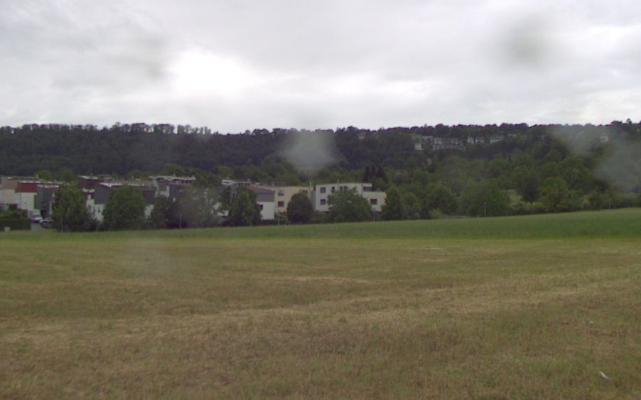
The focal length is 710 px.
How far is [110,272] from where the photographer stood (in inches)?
652

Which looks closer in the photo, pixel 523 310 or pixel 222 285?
pixel 523 310

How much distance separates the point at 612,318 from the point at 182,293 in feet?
21.5

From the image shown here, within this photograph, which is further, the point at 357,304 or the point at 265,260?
the point at 265,260

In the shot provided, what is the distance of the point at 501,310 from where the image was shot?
9.87 m

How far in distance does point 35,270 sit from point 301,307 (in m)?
10.2

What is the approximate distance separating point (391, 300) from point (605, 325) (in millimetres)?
2957

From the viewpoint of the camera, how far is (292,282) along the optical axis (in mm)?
13900

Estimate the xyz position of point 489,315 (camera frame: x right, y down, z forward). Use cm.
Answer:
(215, 142, 943)

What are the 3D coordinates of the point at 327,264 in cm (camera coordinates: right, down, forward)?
(14, 168, 1934)

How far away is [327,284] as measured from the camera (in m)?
13.5

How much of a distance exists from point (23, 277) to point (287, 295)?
697 cm

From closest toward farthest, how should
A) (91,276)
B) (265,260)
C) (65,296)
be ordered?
(65,296)
(91,276)
(265,260)

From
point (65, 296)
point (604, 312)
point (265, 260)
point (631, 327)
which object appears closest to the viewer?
point (631, 327)

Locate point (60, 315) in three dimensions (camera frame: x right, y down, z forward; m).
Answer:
(-3.72, 1.58, 9.70)

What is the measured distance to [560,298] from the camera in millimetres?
11215

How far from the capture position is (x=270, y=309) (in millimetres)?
9721

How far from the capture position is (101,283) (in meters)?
13.9

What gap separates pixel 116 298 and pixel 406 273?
23.1ft

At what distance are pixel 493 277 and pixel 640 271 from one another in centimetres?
344

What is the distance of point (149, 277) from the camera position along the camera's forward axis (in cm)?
1521

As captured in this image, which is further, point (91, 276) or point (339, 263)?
point (339, 263)

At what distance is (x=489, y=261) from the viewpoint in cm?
1982
